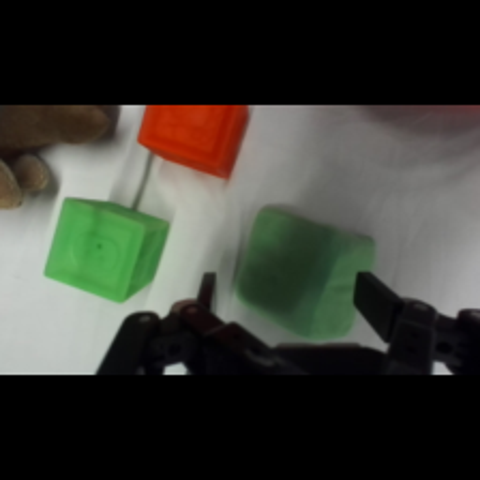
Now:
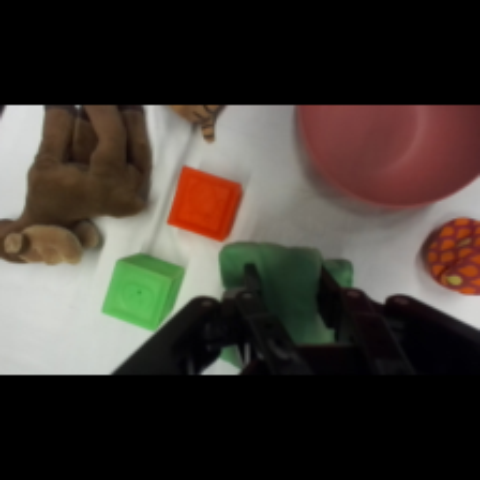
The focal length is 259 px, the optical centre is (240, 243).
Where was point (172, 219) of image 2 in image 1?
[145, 136]
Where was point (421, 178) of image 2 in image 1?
out of view
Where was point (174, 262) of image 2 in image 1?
[155, 215]
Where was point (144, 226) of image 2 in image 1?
[113, 163]
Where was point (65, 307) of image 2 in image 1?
[9, 275]
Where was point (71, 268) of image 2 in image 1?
[16, 223]
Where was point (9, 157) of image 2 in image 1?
out of view
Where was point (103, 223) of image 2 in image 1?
[57, 159]
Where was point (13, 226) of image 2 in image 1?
out of view
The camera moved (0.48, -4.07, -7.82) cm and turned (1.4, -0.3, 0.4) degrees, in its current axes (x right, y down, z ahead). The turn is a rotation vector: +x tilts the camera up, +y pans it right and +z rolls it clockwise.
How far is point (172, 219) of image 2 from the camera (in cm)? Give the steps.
Same point in image 1: (145, 136)
Lens distortion: small
Without the rotation = (145, 136) rotated by (-1.4, 0.3, -0.4) degrees = (147, 144)
Disparity in y = 144 - 219 = -75 px
Pixels from centre = 144 - 243 = -99 px
Depth = (focal length * move down - pixels from centre * move ahead) / disparity = (259 * (-4.07) - (-99) * (-7.82)) / (-75) = (-1054.13 - 774.18) / (-75) = -1828.31 / (-75) = 24.4 cm
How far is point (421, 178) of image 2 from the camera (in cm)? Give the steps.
Same point in image 1: out of view, so can't triangulate
Estimated depth ~ 25.2 cm
